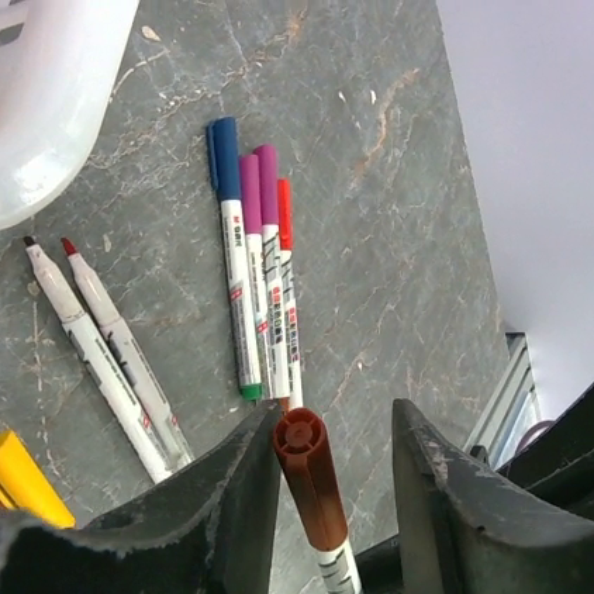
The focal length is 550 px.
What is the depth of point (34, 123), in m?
0.10
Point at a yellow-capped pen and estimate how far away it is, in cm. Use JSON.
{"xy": [4, 465], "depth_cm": 17.5}
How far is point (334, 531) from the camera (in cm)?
13.6
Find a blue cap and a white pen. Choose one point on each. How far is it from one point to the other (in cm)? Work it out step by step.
Blue cap: at (220, 133), depth ≈ 26.7 cm
White pen: at (270, 242), depth ≈ 29.0 cm
Gap across the image ≈ 5.4 cm
Depth gap = 29.0 - 26.7 = 2.3 cm
Straight-line distance = √(gap across the image² + depth gap²) = √(5.4² + 2.3²) = 5.9 cm
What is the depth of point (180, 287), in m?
0.25
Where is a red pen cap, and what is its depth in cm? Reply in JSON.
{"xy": [283, 182], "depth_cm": 29.8}
